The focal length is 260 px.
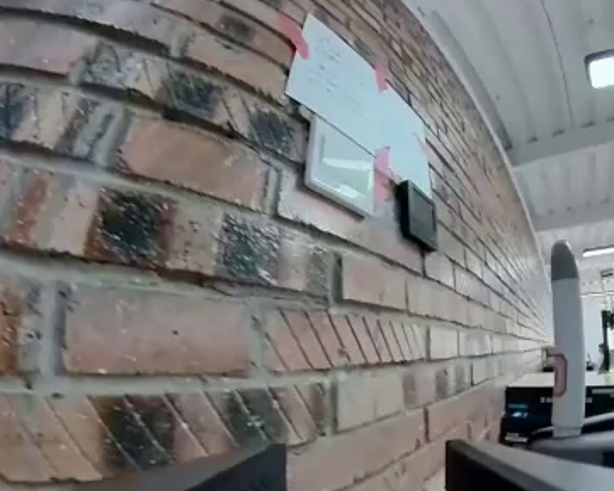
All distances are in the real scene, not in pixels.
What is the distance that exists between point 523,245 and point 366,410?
1668 millimetres

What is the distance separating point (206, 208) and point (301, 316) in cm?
10.8

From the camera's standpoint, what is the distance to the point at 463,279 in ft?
1.47

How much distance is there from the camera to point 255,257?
0.20 m

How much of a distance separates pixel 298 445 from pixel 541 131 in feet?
8.44

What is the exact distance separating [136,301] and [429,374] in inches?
13.37

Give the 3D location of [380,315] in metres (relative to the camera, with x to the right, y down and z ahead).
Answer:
(0.079, 0.074, 0.263)

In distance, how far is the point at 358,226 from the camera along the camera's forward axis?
278 mm

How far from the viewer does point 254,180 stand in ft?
0.71

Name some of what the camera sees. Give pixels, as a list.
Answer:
- handle [562,330]

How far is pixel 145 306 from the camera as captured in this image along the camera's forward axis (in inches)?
5.59

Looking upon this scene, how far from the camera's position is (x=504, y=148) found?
1842 millimetres

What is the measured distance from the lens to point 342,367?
21.2cm

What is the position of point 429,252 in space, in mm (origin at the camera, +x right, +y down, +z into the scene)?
(188, 4, 373)

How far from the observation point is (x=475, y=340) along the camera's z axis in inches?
16.92

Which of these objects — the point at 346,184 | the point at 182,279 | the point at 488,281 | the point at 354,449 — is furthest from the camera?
the point at 488,281

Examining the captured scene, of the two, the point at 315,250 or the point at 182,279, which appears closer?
the point at 182,279

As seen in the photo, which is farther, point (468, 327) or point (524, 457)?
point (468, 327)
